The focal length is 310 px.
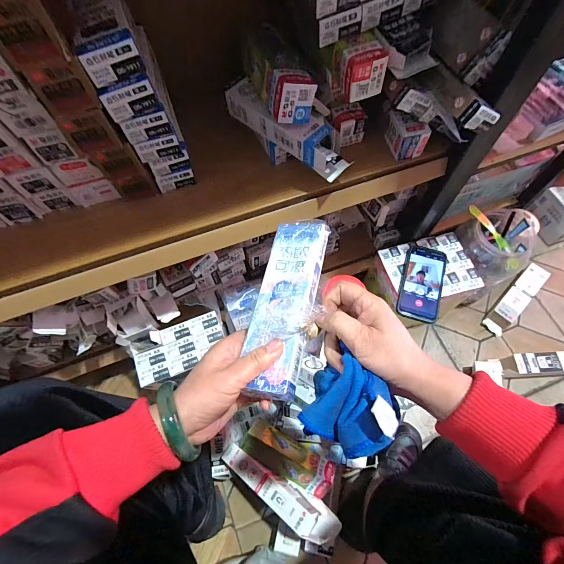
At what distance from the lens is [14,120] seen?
0.340 metres

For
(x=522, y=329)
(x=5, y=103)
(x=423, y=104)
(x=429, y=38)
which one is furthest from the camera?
(x=522, y=329)

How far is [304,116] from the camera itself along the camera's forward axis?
16.30 inches

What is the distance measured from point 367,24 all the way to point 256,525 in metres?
0.828

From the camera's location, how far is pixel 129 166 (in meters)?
0.416

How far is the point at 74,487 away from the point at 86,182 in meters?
0.361

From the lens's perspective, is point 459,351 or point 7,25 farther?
point 459,351

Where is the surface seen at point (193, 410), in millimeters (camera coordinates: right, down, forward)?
(-76, 111, 263)

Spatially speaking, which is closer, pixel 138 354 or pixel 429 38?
pixel 429 38

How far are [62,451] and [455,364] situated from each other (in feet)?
2.520

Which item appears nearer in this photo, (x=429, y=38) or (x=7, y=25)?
(x=7, y=25)

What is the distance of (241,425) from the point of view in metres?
0.672

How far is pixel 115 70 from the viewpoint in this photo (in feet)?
1.056

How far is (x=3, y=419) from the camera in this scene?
0.287 m

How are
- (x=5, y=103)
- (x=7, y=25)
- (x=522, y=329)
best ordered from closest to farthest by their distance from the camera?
(x=7, y=25), (x=5, y=103), (x=522, y=329)

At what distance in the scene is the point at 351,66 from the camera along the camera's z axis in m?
0.392

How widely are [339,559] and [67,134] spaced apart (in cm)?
79.9

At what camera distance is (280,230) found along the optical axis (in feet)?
1.232

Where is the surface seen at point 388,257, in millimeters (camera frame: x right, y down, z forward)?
(227, -49, 669)

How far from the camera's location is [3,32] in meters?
0.266

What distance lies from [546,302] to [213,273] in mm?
836

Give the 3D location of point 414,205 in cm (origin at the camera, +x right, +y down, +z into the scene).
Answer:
(26.9, -15.2, 64.6)

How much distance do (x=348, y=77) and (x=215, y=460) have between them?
0.670 meters
